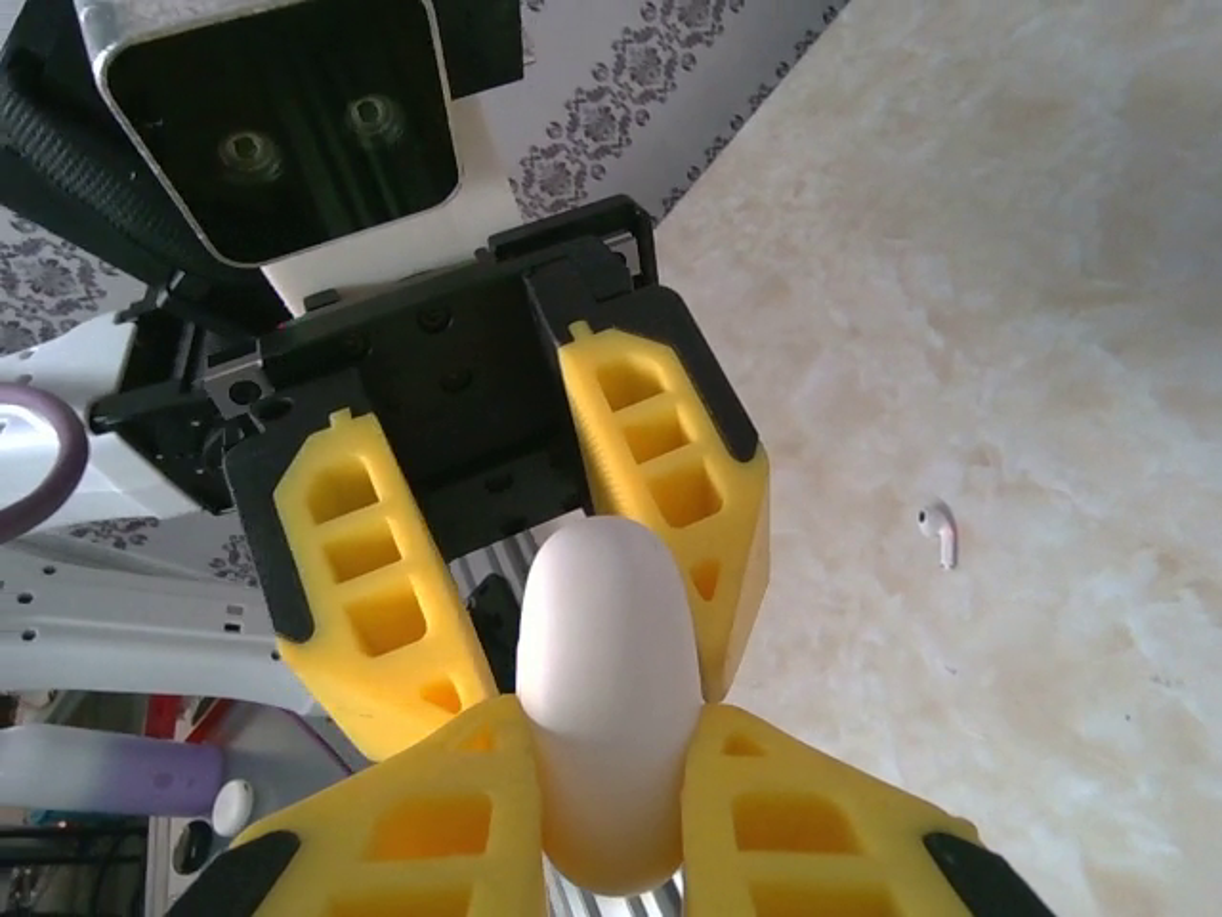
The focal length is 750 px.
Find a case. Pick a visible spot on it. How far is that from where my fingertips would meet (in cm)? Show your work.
Where the fingertips would meet: at (616, 750), depth ≈ 9.3 cm
Case: at (608, 707), depth ≈ 8.0 cm
Forward = object depth - fingertip depth = 8.0 - 9.3 = -1.3 cm
Right of the fingertips ≈ -0.1 cm
Down from the fingertips ≈ -1.0 cm
Straight-line distance = √(forward² + right² + down²) = √((-1.3)² + (-0.1)² + (-1.0)²) = 1.6 cm
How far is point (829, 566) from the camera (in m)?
0.423
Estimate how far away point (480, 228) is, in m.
0.156
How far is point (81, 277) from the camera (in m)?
0.520
